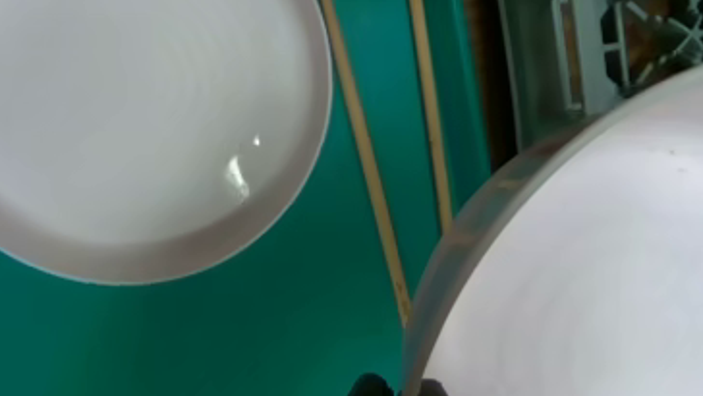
> Who is nearer to the camera, pixel 126,248 or pixel 674,178?
pixel 674,178
> Measure how far pixel 163,246 and pixel 674,178 are from each other. Use cm.
25 centimeters
> Looking at this photo, what's the depth of pixel 669,217? Use cm.
12 centimeters
> Would pixel 686,55 be farther from the viewpoint than pixel 574,315? (yes/no)
yes
